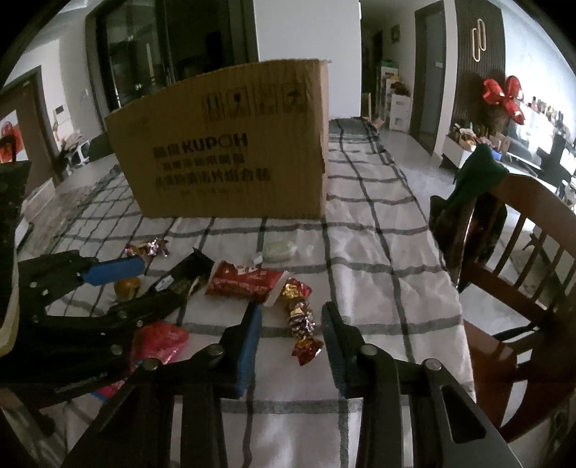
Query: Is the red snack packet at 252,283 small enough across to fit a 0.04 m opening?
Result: Yes.
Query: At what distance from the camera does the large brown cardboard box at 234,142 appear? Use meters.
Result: 0.165
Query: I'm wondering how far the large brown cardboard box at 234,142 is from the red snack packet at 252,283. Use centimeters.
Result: 11.5
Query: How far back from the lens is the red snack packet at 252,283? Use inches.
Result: 6.0
